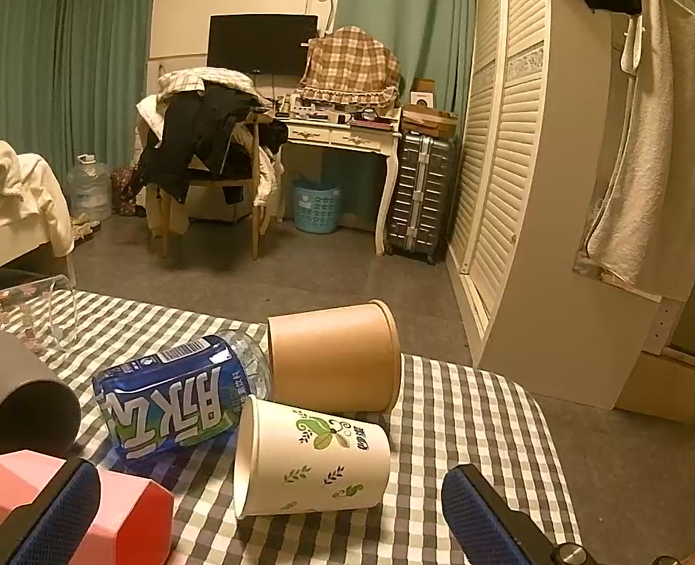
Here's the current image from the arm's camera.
Query: Guess how far pixel (513, 417) is from the lens. In meters, please. No need to be exact. Format: JSON
Result: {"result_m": 0.4}
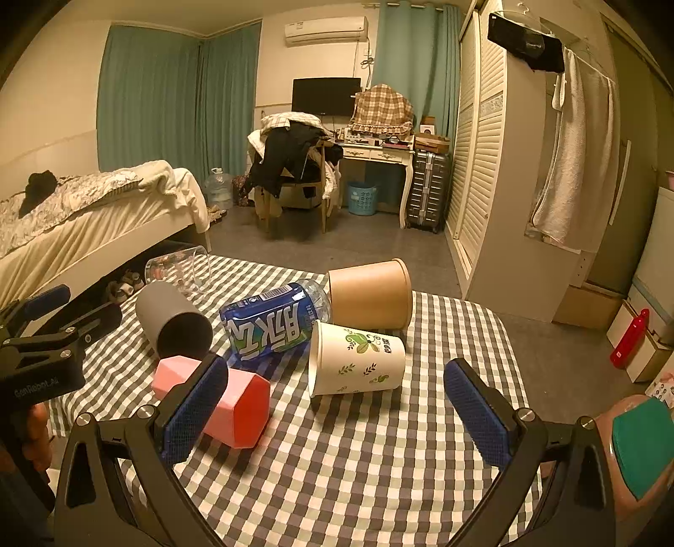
Query: Guess how far pixel (214, 312) is from the lens. In meters, please. No need to be exact. Format: JSON
Result: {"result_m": 0.3}
